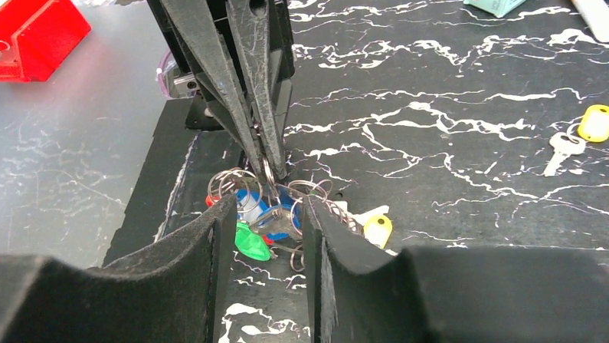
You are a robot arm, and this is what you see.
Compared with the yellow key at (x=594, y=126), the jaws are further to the left in the image.
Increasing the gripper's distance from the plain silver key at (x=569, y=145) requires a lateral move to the left.
